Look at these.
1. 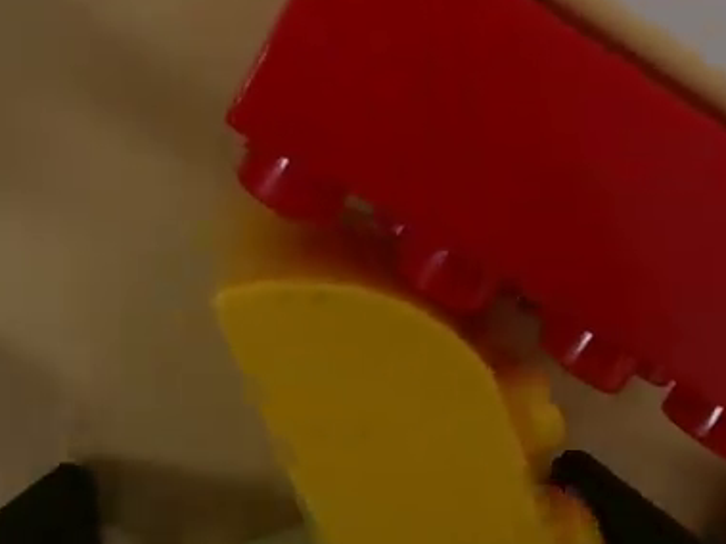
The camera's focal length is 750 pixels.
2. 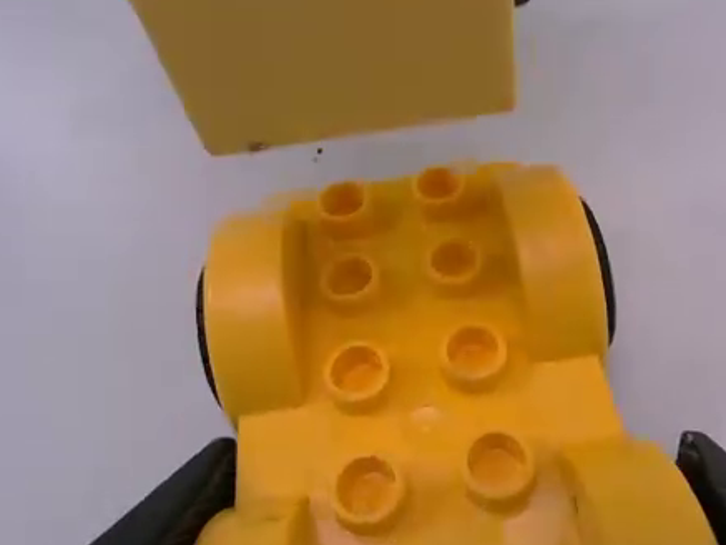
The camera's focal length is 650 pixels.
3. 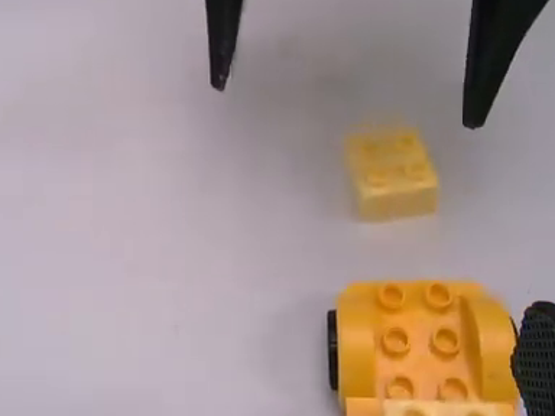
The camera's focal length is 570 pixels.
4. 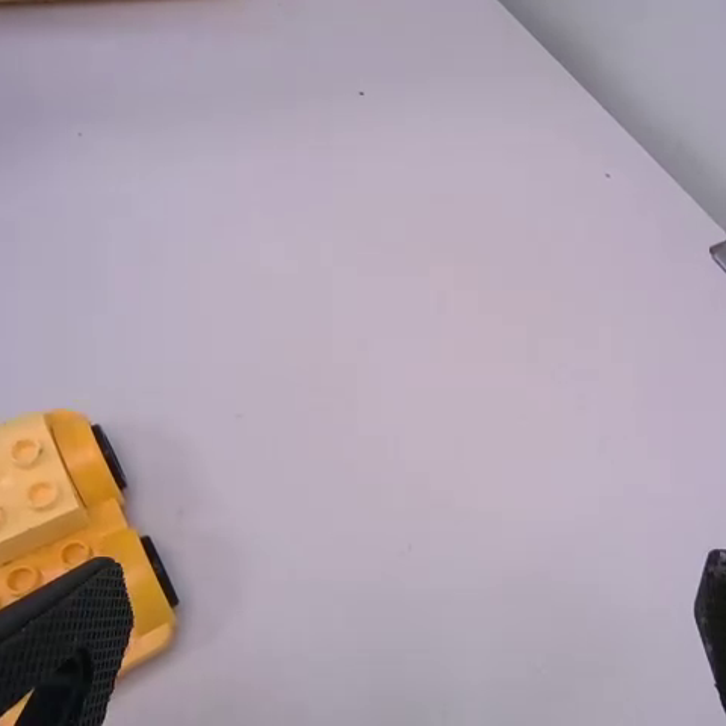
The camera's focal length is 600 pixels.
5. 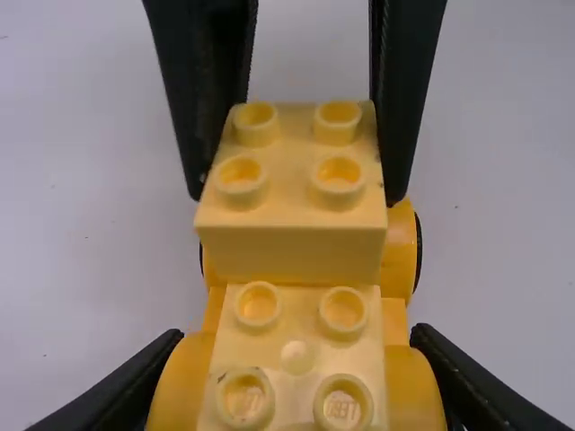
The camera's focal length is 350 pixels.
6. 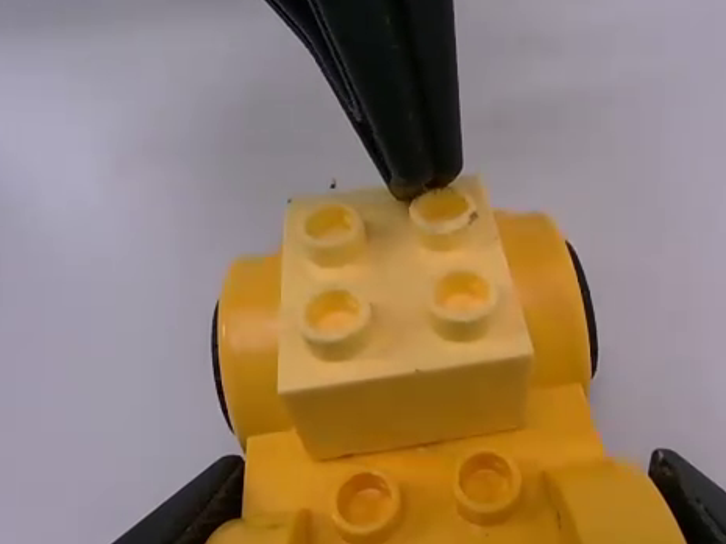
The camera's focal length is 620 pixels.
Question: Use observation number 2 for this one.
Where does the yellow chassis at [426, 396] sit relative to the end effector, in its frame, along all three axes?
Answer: About 0.4 centimeters left, 1.6 centimeters up and 0.2 centimeters back.

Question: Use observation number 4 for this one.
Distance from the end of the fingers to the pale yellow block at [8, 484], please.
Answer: Looks like 15.2 centimeters.

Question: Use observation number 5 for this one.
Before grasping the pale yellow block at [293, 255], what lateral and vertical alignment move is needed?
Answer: About 0.1 centimeters left and 3.6 centimeters up.

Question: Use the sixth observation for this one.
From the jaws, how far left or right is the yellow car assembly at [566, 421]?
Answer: For the yellow car assembly at [566, 421]: 1.7 centimeters right.

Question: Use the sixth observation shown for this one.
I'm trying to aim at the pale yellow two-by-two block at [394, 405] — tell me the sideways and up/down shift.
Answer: I'd say 0.7 centimeters left and 2.1 centimeters up.

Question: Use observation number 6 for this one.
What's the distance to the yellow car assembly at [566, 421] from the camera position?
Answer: 9.0 centimeters.

